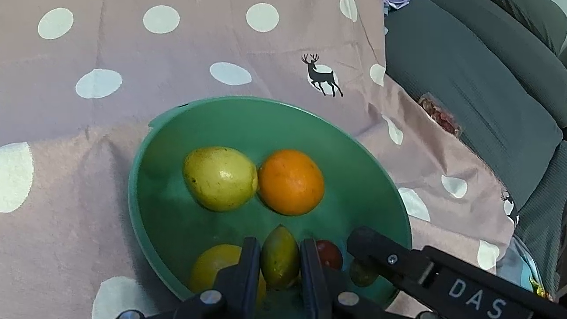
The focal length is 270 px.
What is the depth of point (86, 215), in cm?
15.9
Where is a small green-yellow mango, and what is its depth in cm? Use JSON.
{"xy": [279, 260], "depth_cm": 11.7}
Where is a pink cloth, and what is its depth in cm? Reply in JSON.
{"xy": [107, 37], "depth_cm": 31.3}
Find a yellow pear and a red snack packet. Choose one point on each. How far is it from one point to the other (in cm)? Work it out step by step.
Yellow pear: pixel (219, 178), depth ≈ 20.0 cm
Red snack packet: pixel (440, 116), depth ≈ 49.9 cm
Offset in the image plane ≈ 41.1 cm
Depth offset = 49.9 - 20.0 = 29.9 cm
Straight-line distance = √(offset in the image plane² + depth offset²) = √(41.1² + 29.9²) = 50.8 cm
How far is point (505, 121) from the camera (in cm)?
47.9
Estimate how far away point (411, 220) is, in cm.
32.6
